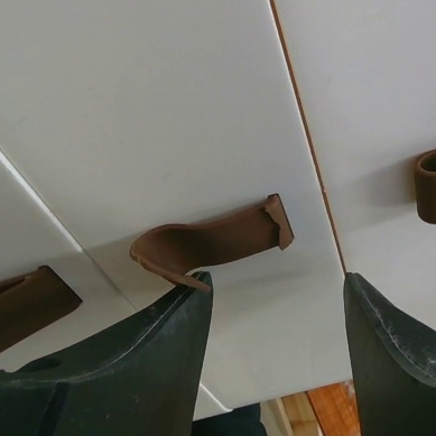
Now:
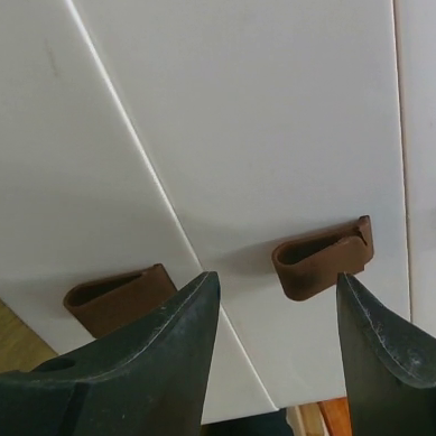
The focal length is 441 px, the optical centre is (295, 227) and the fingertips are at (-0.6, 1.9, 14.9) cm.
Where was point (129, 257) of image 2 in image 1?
[3, 262]
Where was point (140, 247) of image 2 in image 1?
[14, 249]
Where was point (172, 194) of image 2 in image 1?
[35, 184]
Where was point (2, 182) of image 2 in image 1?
out of view
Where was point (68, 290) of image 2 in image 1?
out of view
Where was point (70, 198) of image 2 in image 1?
out of view
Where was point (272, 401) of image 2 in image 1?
[220, 402]
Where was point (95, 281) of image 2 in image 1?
out of view
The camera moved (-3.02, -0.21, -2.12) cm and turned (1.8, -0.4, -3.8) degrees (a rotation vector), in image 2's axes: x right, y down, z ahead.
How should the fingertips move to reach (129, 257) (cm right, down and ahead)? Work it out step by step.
Match in image 1: (3, 262)
Lens distortion: small
With the camera's turn undone = (3, 262) rotated by (-1.8, 0.4, 3.8) degrees = (5, 256)
Disparity in x = 5 - 129 = -124 px
Pixels from centre = 5 - 295 = -290 px
Depth = (focal length * move right - pixels from centre * move ahead) / disparity = (441 * (-3.02) - (-290) * (-2.12)) / (-124) = (-1331.82 - 614.8) / (-124) = -1946.62 / (-124) = 15.7 cm
Right of the camera = (x - centre x) * depth / focal length = (129 - 295) * 15.7 / 441 = -5.9 cm
Down from the camera = (y - centre y) * depth / focal length = (257 - 227) * 15.7 / 441 = 1.1 cm
Offset = (right, down, depth) - fingertips = (-5.9, 1.1, 15.7) - (-0.6, 1.9, 14.9) = (-5.3, -0.8, 0.8) cm
Between the fingers? no
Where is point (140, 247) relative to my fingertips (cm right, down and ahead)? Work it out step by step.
Match in image 1: (14, 249)
Lens distortion: small
With the camera's turn undone = (14, 249) rotated by (-1.8, 0.4, 3.8) degrees = (17, 244)
Disparity in x = 17 - 140 = -123 px
Pixels from centre = 17 - 295 = -278 px
Depth = (focal length * move right - pixels from centre * move ahead) / disparity = (441 * (-3.02) - (-278) * (-2.12)) / (-123) = (-1331.82 - 589.36) / (-123) = -1921.18 / (-123) = 15.6 cm
Right of the camera = (x - centre x) * depth / focal length = (140 - 295) * 15.6 / 441 = -5.5 cm
Down from the camera = (y - centre y) * depth / focal length = (247 - 227) * 15.6 / 441 = 0.7 cm
Offset = (right, down, depth) - fingertips = (-5.5, 0.7, 15.6) - (-0.6, 1.9, 14.9) = (-4.9, -1.2, 0.7) cm
Between the fingers? maybe
